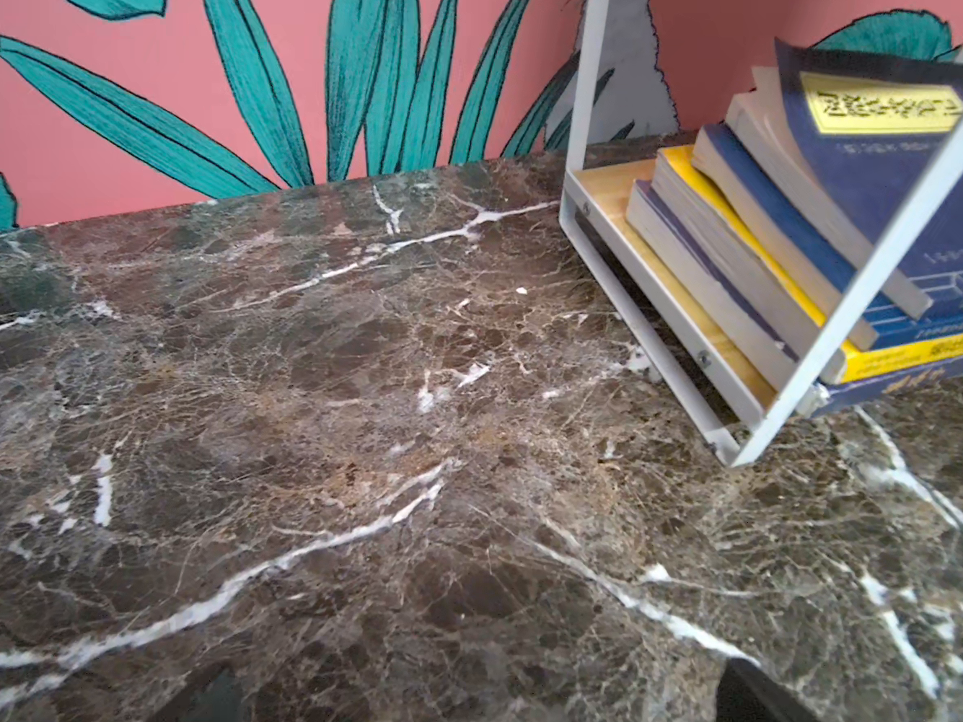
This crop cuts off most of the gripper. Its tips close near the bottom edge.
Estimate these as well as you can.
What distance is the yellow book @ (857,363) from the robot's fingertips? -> The gap between the jaw tips and the yellow book @ (857,363) is about 168mm.
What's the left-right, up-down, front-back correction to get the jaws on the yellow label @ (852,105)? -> To bring the fingertips to the yellow label @ (852,105), the gripper must move 169mm to the right, 103mm up and 183mm forward.
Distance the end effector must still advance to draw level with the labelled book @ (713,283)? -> The approach depth from the fingertips to the labelled book @ (713,283) is about 154mm.
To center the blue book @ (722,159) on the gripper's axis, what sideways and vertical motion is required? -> For the TCP to aim directly at the blue book @ (722,159), the required in-plane correction is 116mm to the right and 83mm up.
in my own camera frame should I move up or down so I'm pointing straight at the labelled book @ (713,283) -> As shown by the wrist cam, the gripper reaches the labelled book @ (713,283) in aim by moving up.
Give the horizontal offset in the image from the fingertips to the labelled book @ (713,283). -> The lateral shift required before the jaws line up with the labelled book @ (713,283) is 109mm to the right.
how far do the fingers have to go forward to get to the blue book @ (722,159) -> In the gripper's forward direction, the gap from the tips to the blue book @ (722,159) measures 182mm.
